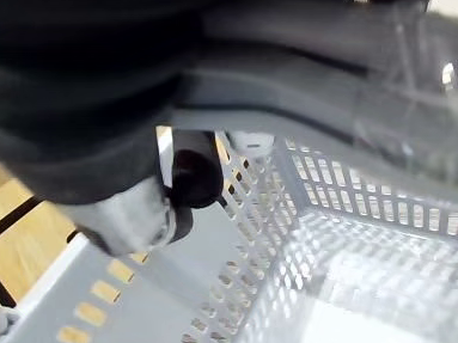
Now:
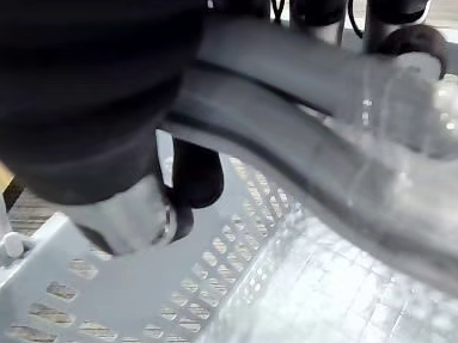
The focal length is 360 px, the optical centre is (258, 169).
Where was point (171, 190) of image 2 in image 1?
on the gripper
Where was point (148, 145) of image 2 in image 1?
on the gripper
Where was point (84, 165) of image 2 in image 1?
on the gripper
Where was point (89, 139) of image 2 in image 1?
on the gripper
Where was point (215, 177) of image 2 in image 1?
on the gripper
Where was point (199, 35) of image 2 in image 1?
on the gripper
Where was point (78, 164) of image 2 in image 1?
on the gripper
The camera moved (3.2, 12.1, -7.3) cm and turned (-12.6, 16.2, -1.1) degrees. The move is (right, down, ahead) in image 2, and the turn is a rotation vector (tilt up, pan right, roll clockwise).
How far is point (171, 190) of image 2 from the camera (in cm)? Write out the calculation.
In image 1: it moves with the camera, so can't triangulate
Depth ≈ 10.9 cm
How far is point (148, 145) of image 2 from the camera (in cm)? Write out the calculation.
In image 1: it moves with the camera, so can't triangulate
Depth ≈ 7.4 cm
